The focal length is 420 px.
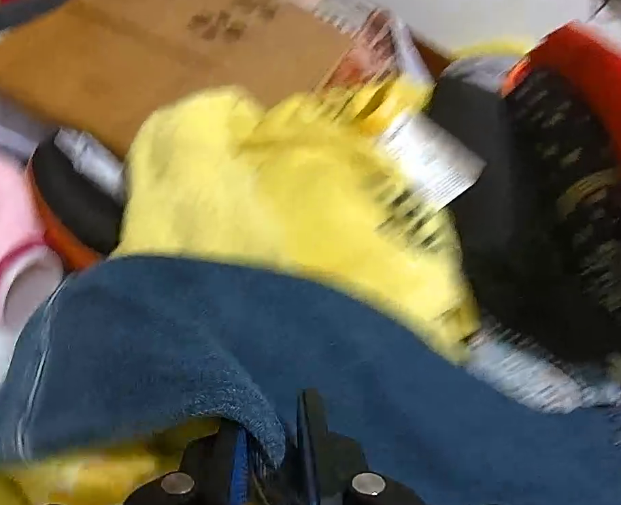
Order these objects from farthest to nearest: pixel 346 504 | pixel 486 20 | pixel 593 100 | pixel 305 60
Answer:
1. pixel 486 20
2. pixel 305 60
3. pixel 593 100
4. pixel 346 504

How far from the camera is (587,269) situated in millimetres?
250

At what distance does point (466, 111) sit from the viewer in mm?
333

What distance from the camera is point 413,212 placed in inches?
9.91

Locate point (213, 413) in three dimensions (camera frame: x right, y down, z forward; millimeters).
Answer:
(-24, 40, 98)

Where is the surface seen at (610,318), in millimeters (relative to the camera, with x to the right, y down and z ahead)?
(250, 46, 278)

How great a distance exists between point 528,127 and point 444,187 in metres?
0.095

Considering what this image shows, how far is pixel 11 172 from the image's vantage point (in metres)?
0.280

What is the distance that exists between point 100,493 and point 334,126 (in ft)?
0.881

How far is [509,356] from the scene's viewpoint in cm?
27.9

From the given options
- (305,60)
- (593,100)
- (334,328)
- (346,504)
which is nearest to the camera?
(346,504)

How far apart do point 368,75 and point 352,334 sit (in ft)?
2.326

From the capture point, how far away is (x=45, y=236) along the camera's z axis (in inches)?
10.58

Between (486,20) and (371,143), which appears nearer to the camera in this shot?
(371,143)

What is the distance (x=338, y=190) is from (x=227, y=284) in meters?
0.106

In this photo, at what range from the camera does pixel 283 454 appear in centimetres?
10.0

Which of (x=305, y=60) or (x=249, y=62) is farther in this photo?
(x=305, y=60)

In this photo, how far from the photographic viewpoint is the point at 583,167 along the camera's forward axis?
9.05 inches

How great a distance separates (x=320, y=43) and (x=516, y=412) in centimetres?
55.1

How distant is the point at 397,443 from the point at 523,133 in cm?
24.8

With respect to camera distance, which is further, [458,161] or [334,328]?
[458,161]

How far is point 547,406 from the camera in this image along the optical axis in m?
0.253

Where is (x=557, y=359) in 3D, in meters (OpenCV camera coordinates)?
(0.216, 0.086, 0.309)
